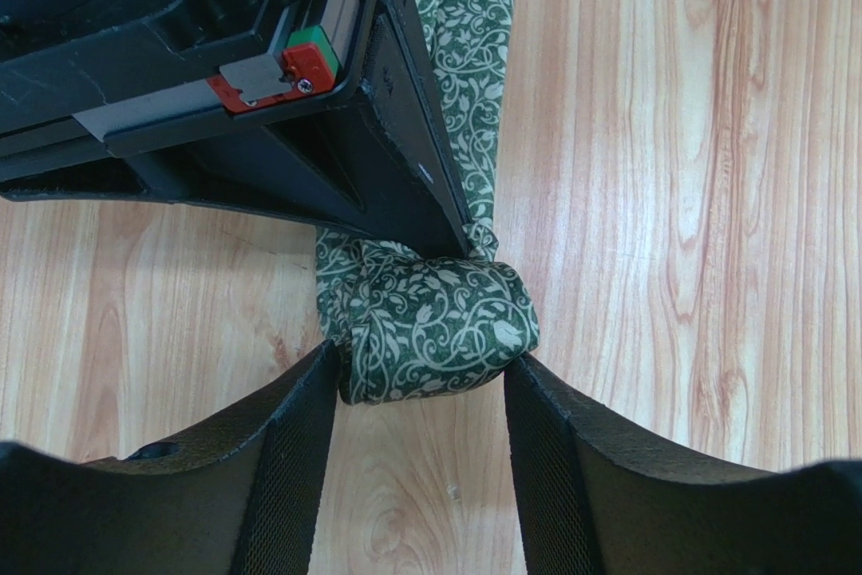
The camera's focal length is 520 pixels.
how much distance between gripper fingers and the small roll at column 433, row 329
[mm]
20 mm
